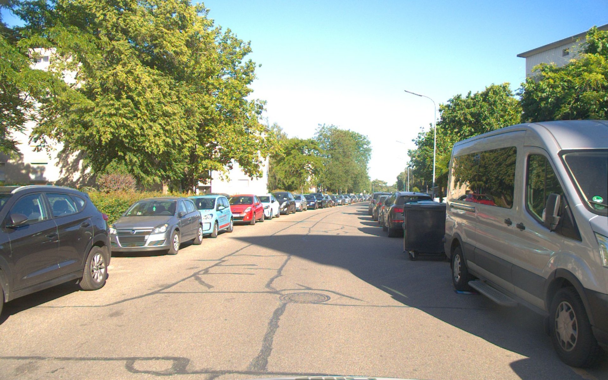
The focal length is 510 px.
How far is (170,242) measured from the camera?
510 inches

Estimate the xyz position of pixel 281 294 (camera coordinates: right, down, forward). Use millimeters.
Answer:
(-419, 1586, 7939)

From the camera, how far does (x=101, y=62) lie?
55.9 ft

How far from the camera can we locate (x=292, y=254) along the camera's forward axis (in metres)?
13.1

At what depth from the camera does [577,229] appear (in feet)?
15.6

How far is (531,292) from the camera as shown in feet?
18.9

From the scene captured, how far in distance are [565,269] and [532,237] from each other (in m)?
0.85

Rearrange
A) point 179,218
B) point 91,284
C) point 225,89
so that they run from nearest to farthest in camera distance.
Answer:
point 91,284, point 179,218, point 225,89

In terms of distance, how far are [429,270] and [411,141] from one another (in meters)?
60.4

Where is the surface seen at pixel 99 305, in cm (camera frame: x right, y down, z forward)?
(-300, 162, 732)

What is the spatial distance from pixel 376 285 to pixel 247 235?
11.3m

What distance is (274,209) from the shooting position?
103 feet

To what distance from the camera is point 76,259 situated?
7.71 meters

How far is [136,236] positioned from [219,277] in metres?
4.06

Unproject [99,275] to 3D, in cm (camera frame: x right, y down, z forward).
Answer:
(-346, 141, 848)

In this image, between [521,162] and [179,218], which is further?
[179,218]

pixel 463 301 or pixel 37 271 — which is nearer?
pixel 37 271

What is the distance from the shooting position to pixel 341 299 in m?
7.57

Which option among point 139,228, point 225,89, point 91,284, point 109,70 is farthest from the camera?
point 225,89

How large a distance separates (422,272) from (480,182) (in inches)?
124

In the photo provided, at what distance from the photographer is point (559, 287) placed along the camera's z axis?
16.9 feet

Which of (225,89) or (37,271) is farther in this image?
(225,89)

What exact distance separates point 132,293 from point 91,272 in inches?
30.4
